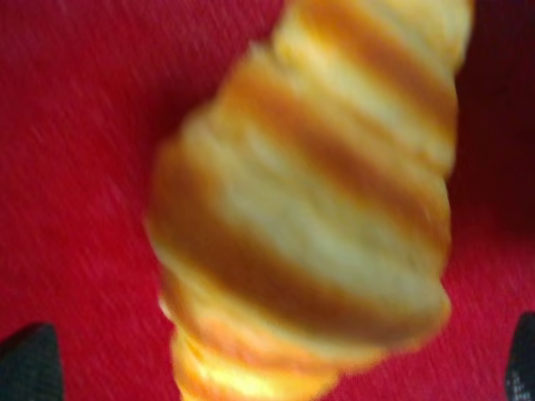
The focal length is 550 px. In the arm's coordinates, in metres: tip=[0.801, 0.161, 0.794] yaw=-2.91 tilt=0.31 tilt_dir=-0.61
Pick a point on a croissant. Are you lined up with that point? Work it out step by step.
Croissant: pixel (311, 227)
Going straight down, the gripper lands at: (313, 288)
Offset right in the image ~ 0.005 m
Offset up in the image ~ 0.027 m
Image right, in the arm's axes = (cos(yaw), sin(yaw)) = (cos(-2.91), sin(-2.91)) = (-0.973, -0.230)
Image up, in the arm's axes = (-sin(yaw), cos(yaw)) = (0.230, -0.973)
Move = offset right * image right + offset up * image up = 0.005 * (-0.973, -0.230) + 0.027 * (0.230, -0.973) = (0.001, -0.027) m
Target = tip + move = (0.801, 0.161) + (0.001, -0.027) = (0.802, 0.134) m
Distance to move = sqrt(0.001**2 + (-0.027)**2) = 0.027 m
Lined up (within 0.02 m)? 0.027 >= 0.02, so no
